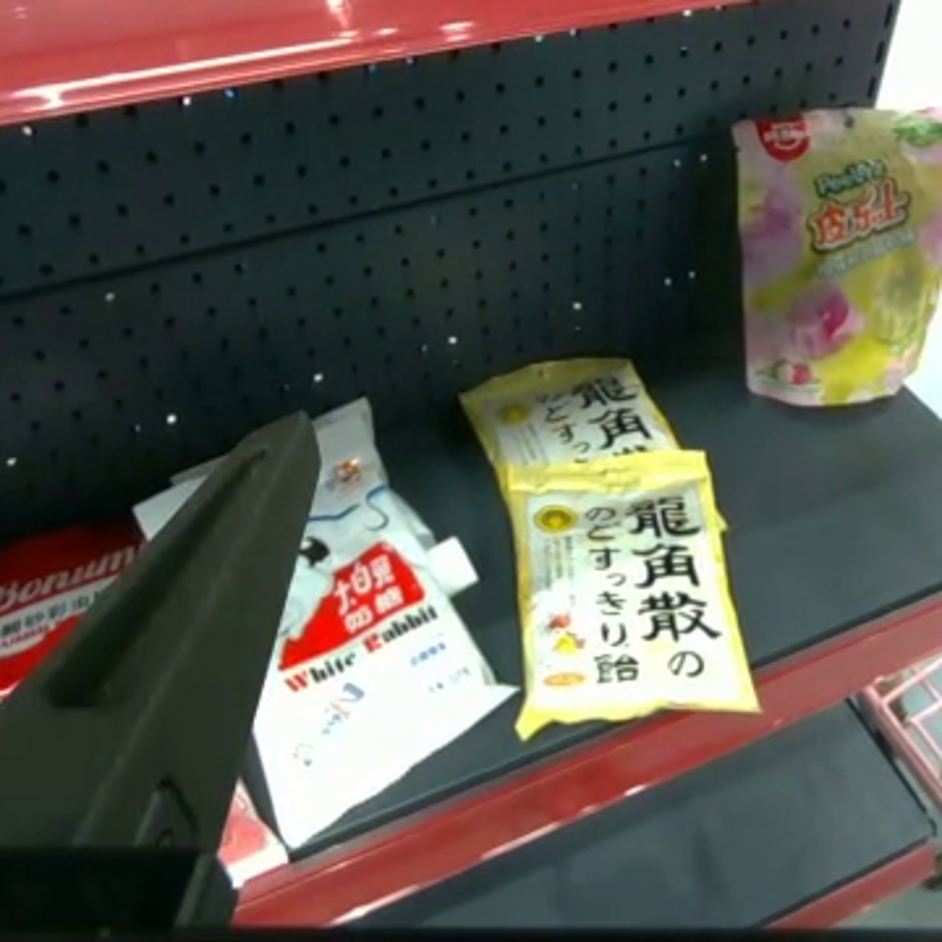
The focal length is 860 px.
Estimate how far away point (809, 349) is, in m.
0.626
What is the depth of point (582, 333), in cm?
66.0
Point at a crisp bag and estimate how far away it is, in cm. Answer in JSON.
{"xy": [849, 174], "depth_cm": 58.1}
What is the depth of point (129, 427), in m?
0.562
